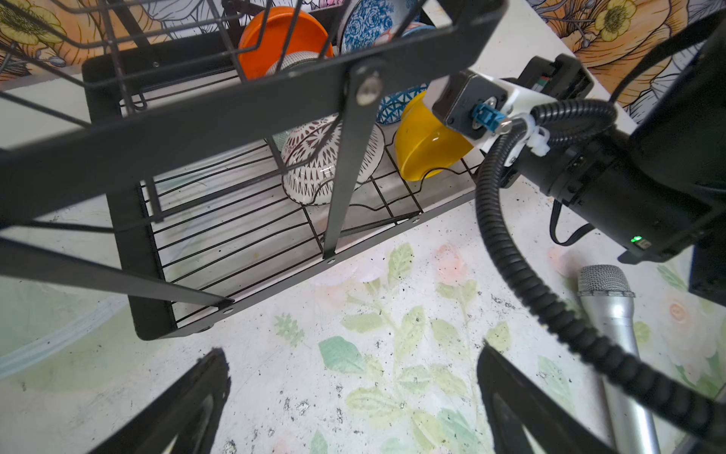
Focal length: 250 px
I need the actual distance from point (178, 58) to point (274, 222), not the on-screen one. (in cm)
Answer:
21.1cm
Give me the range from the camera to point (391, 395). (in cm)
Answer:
26.1cm
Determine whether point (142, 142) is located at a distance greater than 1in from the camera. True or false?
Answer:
true
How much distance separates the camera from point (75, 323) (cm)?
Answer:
24.4cm
